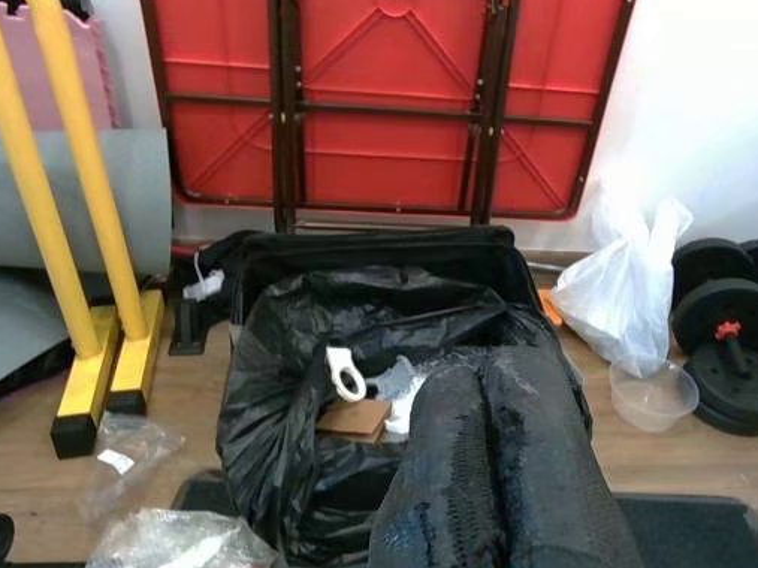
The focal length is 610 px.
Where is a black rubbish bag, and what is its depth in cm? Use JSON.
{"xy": [419, 296], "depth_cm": 97.8}
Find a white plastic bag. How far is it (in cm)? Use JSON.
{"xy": [612, 296], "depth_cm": 125.5}
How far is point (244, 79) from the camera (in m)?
1.086
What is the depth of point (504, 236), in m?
1.036
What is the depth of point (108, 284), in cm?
109.8
